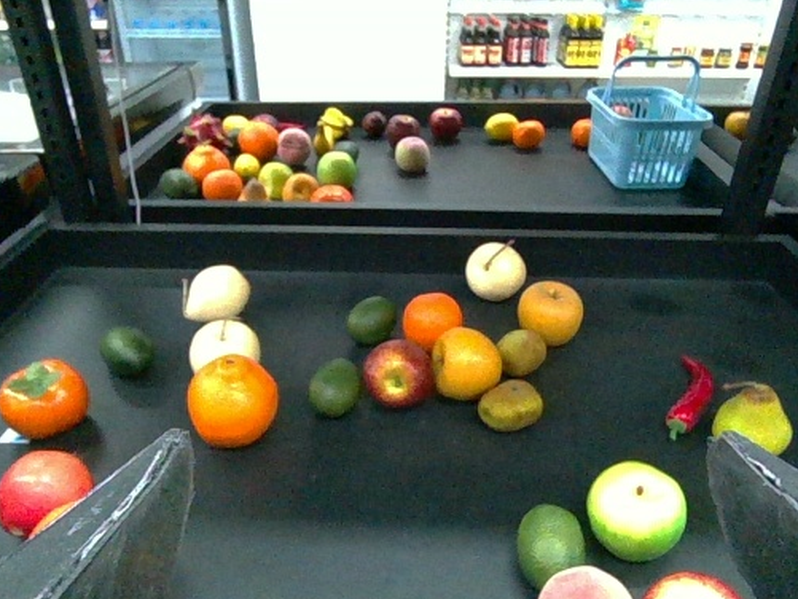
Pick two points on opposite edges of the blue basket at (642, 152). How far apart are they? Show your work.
True span: about 26.3 cm
Opposite edges: (593, 122), (711, 122)
Span in pixels = 711 - 593 = 118 px
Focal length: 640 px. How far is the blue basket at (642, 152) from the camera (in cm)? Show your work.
Depth = focal length * true span / span in pixels = 640 * 26.3 / 118 = 142.6 cm
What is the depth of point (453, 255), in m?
1.023
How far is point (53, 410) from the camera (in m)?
0.672
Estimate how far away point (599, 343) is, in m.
0.854
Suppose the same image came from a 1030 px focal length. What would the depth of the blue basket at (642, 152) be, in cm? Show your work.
Depth = focal length * true span / span in pixels = 1030 * 26.3 / 118 = 229.6 cm
